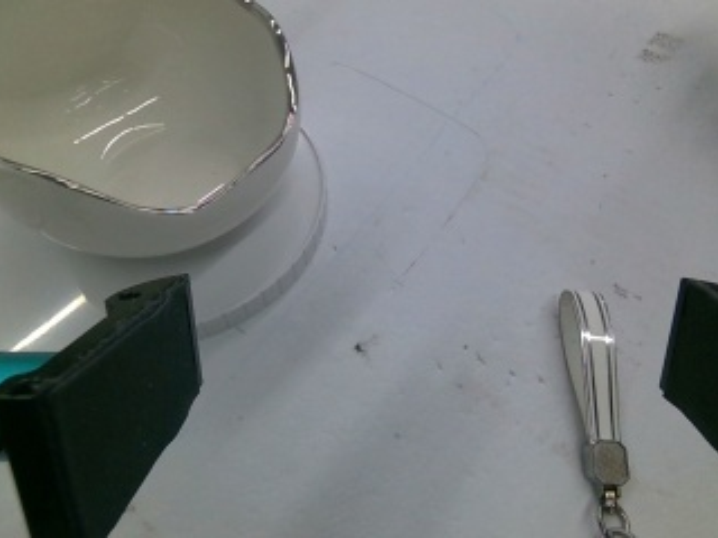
Depth of the bowl at (117, 124) from the viewer?
24.9 cm
Which is more close to camera, the point at (384, 379) or the point at (28, 184)?
the point at (28, 184)
How far away does the strap sit from the point where this was shot?
21.9 cm
